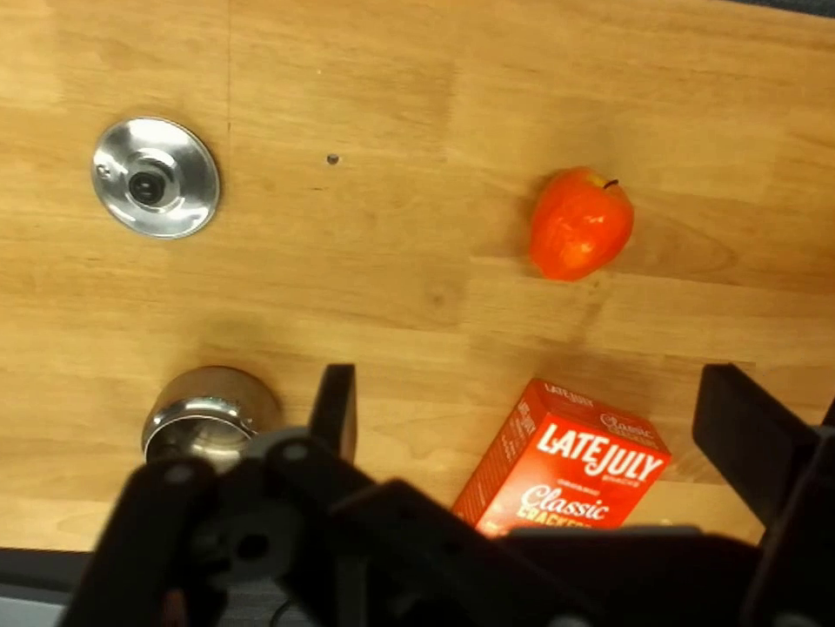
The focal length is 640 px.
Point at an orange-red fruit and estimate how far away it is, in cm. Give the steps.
Pixel: (581, 225)
Edges: (579, 279), (583, 167)
Span in pixels = √((583 − 579)² + (279 − 167)²) = 112 px
Physical span ≈ 8.5 cm
Distance = focal length × physical span / span in pixels = 640 × 8.5 / 112 = 48.6 cm
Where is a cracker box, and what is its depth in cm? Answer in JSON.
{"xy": [570, 461], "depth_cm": 57.5}
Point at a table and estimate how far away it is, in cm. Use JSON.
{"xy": [380, 287], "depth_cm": 55.3}
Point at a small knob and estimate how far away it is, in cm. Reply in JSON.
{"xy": [146, 186], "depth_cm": 47.2}
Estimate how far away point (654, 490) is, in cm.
68.4
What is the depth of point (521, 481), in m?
0.583
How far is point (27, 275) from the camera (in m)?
0.529
